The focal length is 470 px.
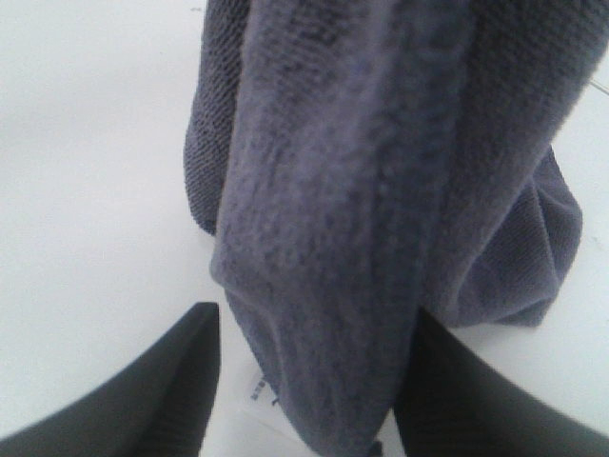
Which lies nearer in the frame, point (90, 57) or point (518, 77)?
point (518, 77)

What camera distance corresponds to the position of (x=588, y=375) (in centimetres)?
18.9

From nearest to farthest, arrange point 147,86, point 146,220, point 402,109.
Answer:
point 402,109, point 146,220, point 147,86

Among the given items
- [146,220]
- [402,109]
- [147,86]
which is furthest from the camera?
[147,86]

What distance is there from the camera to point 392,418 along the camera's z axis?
0.539 ft

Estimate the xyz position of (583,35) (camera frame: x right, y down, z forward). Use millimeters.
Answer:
(48, -30, 83)

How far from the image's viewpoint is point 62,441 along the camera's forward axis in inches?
2.46

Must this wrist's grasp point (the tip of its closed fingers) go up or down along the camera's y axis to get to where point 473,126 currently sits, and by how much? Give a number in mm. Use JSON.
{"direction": "up", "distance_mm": 47}

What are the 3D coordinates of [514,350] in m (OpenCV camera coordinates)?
(0.083, 0.055, 0.190)

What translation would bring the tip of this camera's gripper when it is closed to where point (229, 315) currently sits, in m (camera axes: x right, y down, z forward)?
(-0.028, 0.007, 0.055)

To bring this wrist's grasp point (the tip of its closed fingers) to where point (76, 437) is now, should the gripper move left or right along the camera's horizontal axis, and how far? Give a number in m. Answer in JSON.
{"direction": "left", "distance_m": 0.030}

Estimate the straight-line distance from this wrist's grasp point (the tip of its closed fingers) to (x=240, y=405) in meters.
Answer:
0.055

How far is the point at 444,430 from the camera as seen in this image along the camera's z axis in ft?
0.273

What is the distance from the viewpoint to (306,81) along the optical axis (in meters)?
0.086

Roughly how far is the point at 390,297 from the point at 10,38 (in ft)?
0.831

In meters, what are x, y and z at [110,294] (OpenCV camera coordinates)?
(-0.071, 0.030, 0.174)

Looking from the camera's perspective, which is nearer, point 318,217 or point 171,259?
point 318,217

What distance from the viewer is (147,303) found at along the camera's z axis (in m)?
0.175

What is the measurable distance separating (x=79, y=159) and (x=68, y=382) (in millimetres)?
97

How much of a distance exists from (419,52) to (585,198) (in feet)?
0.716

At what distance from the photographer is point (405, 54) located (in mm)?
77

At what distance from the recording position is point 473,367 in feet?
0.284

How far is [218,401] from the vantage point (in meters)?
0.158

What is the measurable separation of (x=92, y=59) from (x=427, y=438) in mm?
239

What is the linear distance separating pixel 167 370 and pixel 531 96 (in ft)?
0.267

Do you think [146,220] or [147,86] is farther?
[147,86]

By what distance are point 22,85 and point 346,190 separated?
214 mm
